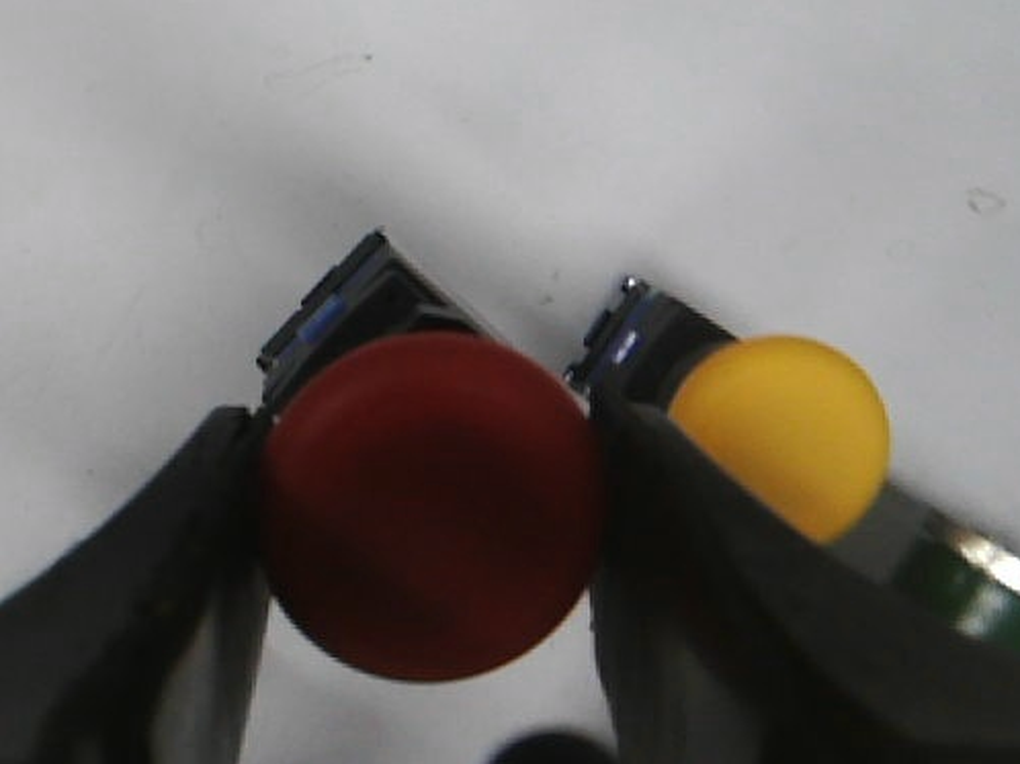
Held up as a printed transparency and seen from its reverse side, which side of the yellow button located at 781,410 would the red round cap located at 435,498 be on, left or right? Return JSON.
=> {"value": "right"}
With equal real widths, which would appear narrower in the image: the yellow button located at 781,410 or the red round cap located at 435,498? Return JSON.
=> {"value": "the yellow button"}
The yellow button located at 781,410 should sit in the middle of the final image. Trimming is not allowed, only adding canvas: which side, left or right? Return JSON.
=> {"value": "right"}
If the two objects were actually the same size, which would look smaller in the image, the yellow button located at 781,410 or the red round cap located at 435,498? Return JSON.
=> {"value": "the yellow button"}
